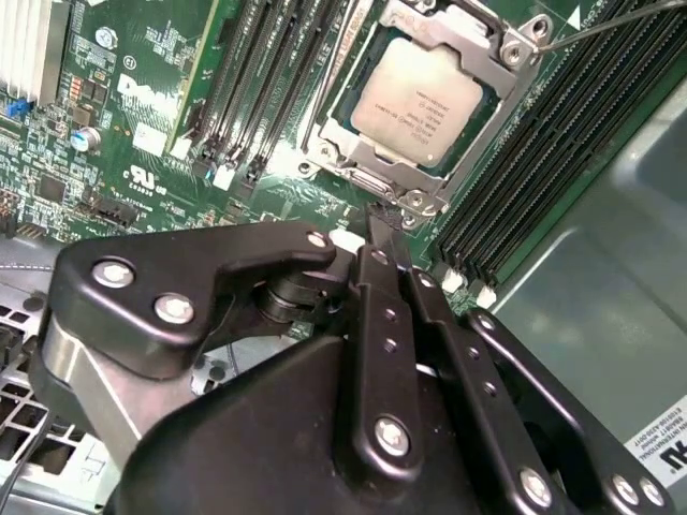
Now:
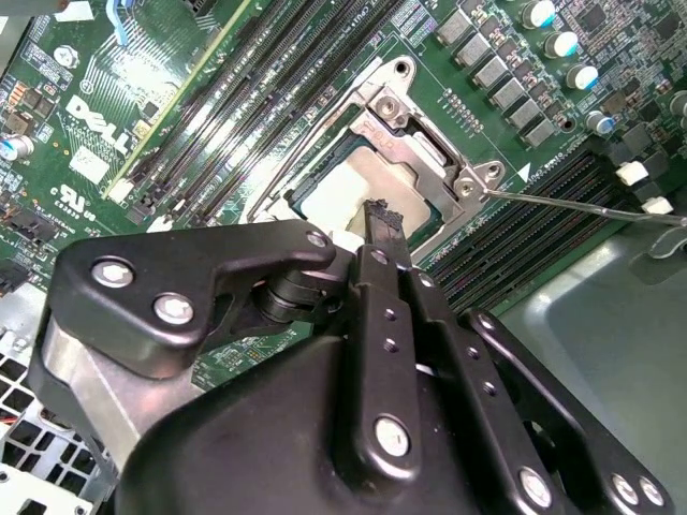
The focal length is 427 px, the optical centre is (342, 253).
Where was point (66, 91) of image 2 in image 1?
[113, 73]
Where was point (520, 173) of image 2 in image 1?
[570, 21]
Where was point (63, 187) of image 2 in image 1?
[133, 167]
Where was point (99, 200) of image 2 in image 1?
[165, 172]
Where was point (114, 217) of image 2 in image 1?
[182, 185]
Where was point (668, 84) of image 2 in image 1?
out of view
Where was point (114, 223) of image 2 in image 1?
[184, 191]
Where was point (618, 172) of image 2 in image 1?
out of view
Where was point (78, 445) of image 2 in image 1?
hidden
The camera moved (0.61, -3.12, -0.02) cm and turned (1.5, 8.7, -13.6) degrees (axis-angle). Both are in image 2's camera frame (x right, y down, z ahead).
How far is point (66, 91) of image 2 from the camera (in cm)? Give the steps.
Match in image 1: (113, 73)
Lens distortion: small
With the camera's turn undone = (113, 73) rotated by (-1.5, -8.7, 13.6) degrees = (80, 10)
Shift in y = 10 - 91 = -81 px
Pixels from centre = 10 - 253 = -243 px
Depth = (focal length * move down - pixels from centre * move ahead) / shift = (427 * (-3.12) - (-243) * (-0.02)) / (-81) = (-1332.24 - 4.86) / (-81) = -1337.1 / (-81) = 16.5 cm
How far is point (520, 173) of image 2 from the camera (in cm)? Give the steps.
Match in image 1: (570, 21)
Lens distortion: small
With the camera's turn undone = (570, 21) rotated by (-1.5, -8.7, 13.6) degrees = (532, 99)
Shift in y = 99 - 173 = -74 px
Pixels from centre = 99 - 253 = -154 px
Depth = (focal length * move down - pixels from centre * move ahead) / shift = (427 * (-3.12) - (-154) * (-0.02)) / (-74) = (-1332.24 - 3.08) / (-74) = -1335.32 / (-74) = 18.0 cm
